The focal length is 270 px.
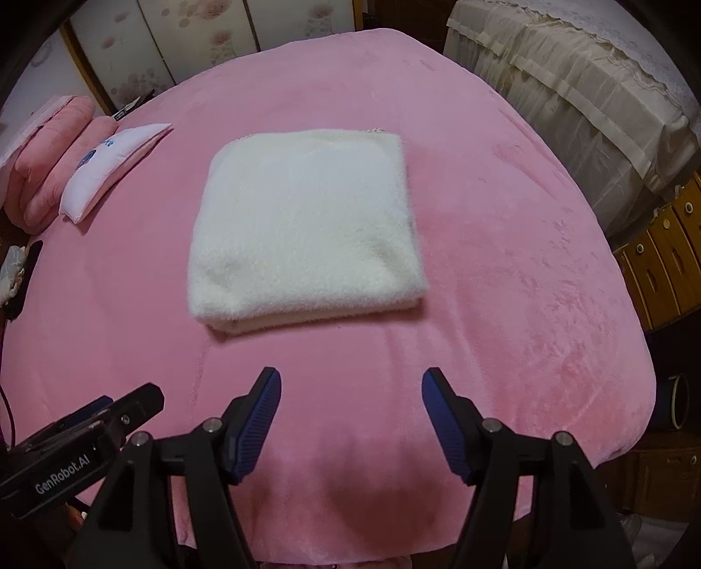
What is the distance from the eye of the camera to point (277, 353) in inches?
11.18

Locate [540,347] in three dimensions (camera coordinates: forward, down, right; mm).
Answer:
(249, 54, 215)

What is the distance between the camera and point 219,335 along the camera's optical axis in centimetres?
29.9

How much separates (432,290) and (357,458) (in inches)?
7.74

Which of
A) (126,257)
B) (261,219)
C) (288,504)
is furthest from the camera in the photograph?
(126,257)

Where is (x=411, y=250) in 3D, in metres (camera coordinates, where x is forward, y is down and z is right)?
(0.283, -0.054, 0.064)

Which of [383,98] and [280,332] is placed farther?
[383,98]

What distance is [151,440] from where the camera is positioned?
0.213ft

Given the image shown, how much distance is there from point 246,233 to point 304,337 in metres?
0.135

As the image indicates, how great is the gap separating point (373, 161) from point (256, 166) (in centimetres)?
16.3

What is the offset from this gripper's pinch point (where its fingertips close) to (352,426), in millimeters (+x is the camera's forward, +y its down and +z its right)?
(120, 89, -1)

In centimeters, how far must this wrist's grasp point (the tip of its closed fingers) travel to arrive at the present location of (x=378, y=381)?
14.3

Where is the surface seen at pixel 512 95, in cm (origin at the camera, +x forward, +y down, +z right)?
(77.6, -92.2, 72.1)

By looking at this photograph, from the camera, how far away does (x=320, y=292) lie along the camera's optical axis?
0.273 m

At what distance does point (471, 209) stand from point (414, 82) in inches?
17.87

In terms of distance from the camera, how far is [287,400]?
264mm

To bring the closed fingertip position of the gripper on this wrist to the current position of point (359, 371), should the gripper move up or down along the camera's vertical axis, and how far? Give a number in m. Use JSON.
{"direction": "down", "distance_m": 0.036}

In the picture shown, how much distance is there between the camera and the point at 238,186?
31.2 centimetres

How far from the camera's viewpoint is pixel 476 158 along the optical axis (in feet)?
1.207

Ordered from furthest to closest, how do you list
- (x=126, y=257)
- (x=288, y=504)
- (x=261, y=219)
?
(x=126, y=257)
(x=261, y=219)
(x=288, y=504)

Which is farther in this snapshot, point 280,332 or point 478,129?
point 478,129

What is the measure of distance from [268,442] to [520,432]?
271 mm

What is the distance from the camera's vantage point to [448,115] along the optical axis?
16.79 inches

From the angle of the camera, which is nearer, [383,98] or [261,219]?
[261,219]

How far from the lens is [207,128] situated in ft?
1.707

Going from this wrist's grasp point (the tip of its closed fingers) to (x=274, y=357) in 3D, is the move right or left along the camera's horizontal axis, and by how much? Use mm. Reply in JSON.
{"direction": "left", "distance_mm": 87}

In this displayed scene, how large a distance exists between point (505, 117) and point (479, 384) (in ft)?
1.850
